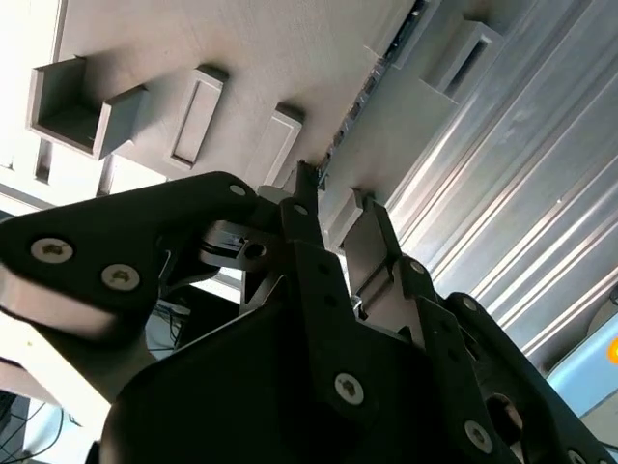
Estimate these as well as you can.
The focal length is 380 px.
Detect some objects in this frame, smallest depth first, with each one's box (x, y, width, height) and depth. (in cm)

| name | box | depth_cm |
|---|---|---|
| gray rectangular metal block | [423, 20, 79, 82] | 18.2 |
| gray rectangular metal block | [27, 58, 119, 102] | 20.4 |
| gray rectangular metal block | [166, 65, 62, 105] | 20.8 |
| gray rectangular metal block | [253, 104, 50, 81] | 21.9 |
| gray rectangular metal block | [324, 188, 39, 63] | 24.3 |
| light blue object | [548, 314, 70, 103] | 28.9 |

